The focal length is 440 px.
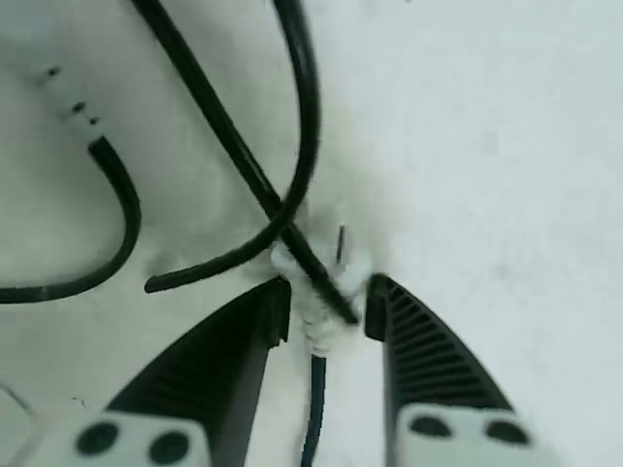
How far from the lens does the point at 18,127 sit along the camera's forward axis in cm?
11.7

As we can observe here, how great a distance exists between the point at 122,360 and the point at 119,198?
77 millimetres

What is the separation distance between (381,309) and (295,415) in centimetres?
10.4

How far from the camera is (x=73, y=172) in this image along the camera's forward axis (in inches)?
4.86

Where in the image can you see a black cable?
[244,165]

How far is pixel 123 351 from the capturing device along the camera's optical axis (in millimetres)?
169

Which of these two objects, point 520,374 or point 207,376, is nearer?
point 207,376

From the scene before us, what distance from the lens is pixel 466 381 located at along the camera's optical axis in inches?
3.39

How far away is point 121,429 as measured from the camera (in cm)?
7.4

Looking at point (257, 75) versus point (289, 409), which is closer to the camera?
point (257, 75)

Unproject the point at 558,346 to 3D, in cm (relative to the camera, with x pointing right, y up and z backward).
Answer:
(8.8, -4.2, -15.5)

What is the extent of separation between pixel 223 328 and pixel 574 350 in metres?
0.126

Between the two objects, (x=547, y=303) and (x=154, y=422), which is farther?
(x=547, y=303)

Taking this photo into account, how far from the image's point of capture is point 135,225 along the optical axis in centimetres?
13.1

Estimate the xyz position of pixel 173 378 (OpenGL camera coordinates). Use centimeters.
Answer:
(-2.7, -3.1, -9.1)

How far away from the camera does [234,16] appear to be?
0.328 ft

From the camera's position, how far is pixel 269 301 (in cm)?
12.2

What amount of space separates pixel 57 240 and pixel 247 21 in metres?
0.089
